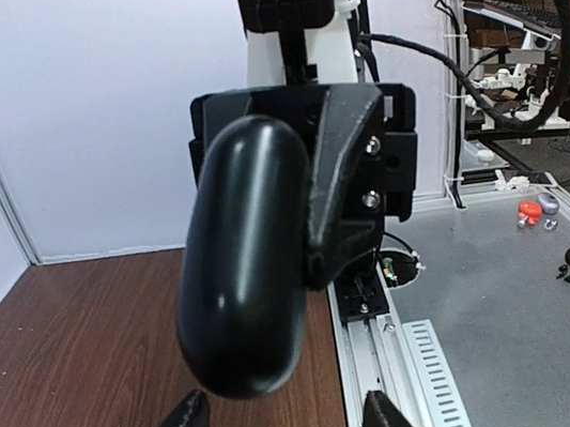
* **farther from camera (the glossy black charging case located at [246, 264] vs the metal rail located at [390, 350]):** metal rail
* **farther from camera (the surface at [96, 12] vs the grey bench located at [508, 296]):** surface at [96, 12]
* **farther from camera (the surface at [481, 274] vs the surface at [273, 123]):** surface at [481, 274]
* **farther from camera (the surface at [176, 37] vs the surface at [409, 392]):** surface at [176, 37]
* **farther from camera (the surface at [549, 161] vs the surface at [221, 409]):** surface at [549, 161]
